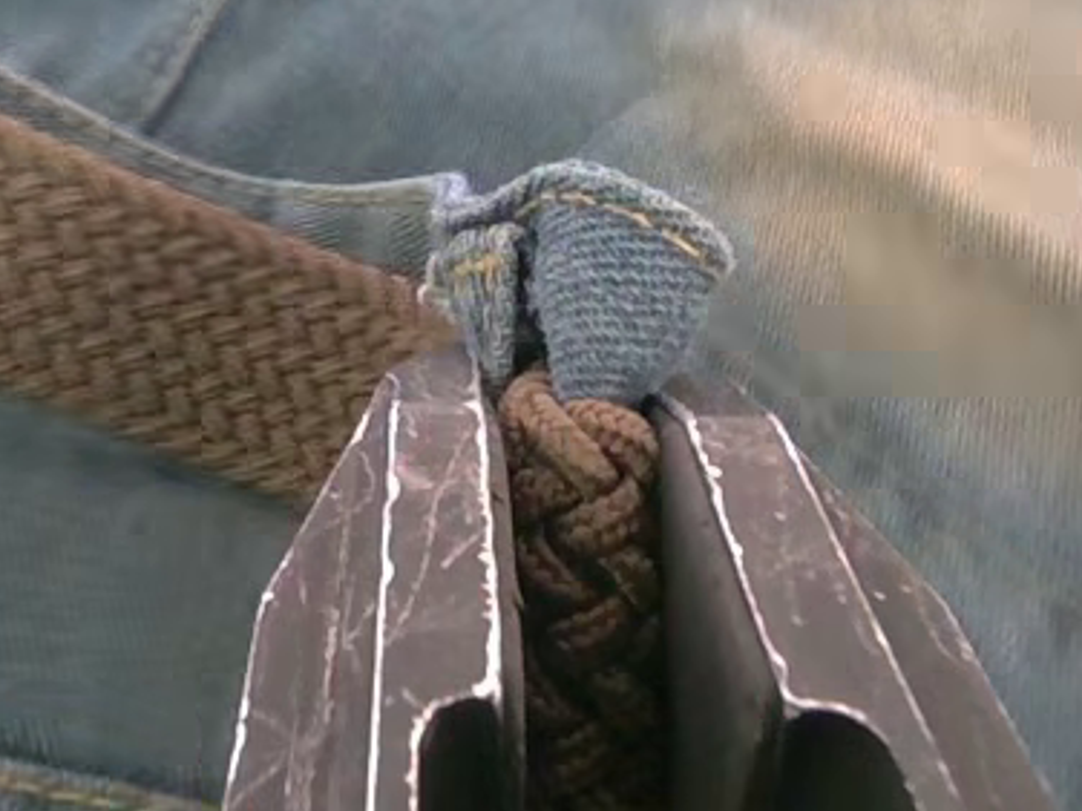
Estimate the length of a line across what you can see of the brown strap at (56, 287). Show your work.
Actual size ≈ 2.5 cm
Opposite edges: (16, 393), (105, 162)
Size in the image = sqrt((105 - 16)^2 + (393 - 162)^2) = 248 px
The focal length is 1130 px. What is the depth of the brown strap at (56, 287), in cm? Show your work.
Distance = focal length * actual size / size in the image = 1130 * 2.5 / 248 = 11.4 cm
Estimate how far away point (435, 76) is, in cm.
18.5
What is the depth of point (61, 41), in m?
0.197
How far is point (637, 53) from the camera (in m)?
0.186
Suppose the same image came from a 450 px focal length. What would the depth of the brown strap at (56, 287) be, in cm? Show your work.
Distance = focal length * actual size / size in the image = 450 * 2.5 / 248 = 4.5 cm
